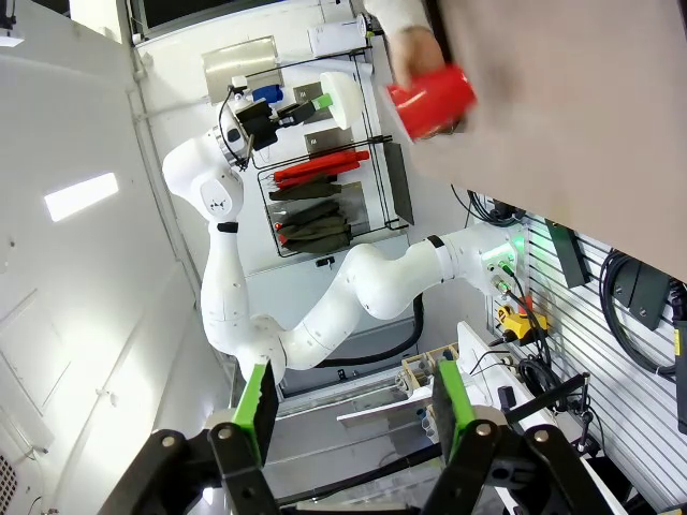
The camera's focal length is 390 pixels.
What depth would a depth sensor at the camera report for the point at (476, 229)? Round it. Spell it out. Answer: eighty-nine centimetres
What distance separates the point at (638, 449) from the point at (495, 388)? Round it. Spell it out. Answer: fifty centimetres
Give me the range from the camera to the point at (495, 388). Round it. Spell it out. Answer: one hundred centimetres
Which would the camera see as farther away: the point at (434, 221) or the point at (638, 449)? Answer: the point at (434, 221)
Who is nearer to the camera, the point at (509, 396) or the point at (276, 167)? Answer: the point at (509, 396)
